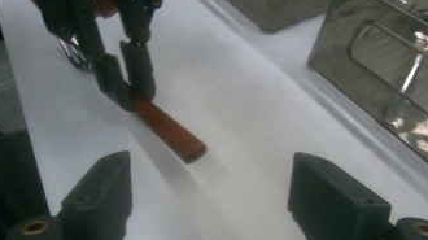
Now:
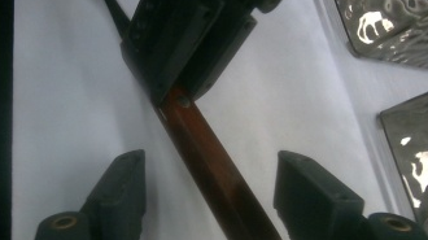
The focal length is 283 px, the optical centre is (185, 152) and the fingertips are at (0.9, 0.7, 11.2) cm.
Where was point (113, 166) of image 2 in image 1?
[93, 169]
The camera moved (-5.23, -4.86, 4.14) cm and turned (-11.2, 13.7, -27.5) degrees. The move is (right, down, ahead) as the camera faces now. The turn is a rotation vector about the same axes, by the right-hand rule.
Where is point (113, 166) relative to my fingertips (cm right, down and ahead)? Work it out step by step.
Same point in image 1: (93, 169)
Lens distortion: small
With the camera's turn undone = (93, 169) rotated by (11.2, -13.7, 27.5) degrees = (26, 45)
Shift in y = 45 − 166 = -121 px
Pixels from centre = 45 − 152 = -107 px
Depth = (focal length × move down − pixels from centre × move ahead) / shift = (283 × (-4.86) − (-107) × 4.14) / (-121) = (-1375.38 − (-442.98)) / (-121) = -932.4 / (-121) = 7.7 cm
Right of the camera = (x − centre x) × depth / focal length = (113 − 185) × 7.7 / 283 = -2.0 cm
Down from the camera = (y − centre y) × depth / focal length = (166 − 152) × 7.7 / 283 = 0.4 cm
From the fingertips = (right, down, depth) − fingertips = (-2.0, 0.4, 7.7) − (0.9, 0.7, 11.2) = (-2.9, -0.3, -3.5) cm
Between the fingers? maybe
